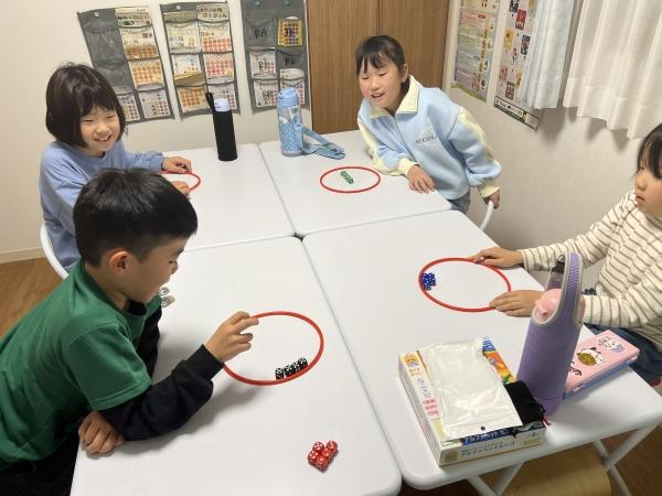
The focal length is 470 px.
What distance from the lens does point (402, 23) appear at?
92.8 inches

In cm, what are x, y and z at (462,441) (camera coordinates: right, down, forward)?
(19, 28, 69)

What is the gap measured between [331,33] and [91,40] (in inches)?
42.9

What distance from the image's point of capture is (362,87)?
1707mm

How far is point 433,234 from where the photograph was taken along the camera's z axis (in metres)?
1.32

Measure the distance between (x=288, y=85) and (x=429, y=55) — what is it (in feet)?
2.52

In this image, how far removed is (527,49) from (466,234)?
960 mm

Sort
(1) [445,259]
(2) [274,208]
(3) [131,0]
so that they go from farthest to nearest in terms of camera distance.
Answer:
(3) [131,0] → (2) [274,208] → (1) [445,259]

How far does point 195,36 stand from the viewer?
2180 millimetres

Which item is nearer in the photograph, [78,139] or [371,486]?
[371,486]

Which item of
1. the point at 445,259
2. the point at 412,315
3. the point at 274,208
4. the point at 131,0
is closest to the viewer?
the point at 412,315

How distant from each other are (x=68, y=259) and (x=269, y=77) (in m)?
1.34

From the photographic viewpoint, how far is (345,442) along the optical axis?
76cm

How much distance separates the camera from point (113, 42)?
2111 mm

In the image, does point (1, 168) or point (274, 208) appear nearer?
point (274, 208)

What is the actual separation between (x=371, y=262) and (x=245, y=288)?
319 millimetres

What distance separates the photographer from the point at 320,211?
4.79ft

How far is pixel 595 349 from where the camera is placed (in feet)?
2.82

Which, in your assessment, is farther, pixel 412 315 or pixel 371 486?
pixel 412 315

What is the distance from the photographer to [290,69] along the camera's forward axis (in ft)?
7.70

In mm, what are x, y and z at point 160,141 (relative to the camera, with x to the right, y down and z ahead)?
(-863, -539, 2387)

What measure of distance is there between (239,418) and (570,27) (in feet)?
5.31

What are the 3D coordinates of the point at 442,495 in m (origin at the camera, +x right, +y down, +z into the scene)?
(0.32, 0.72, 1.36)
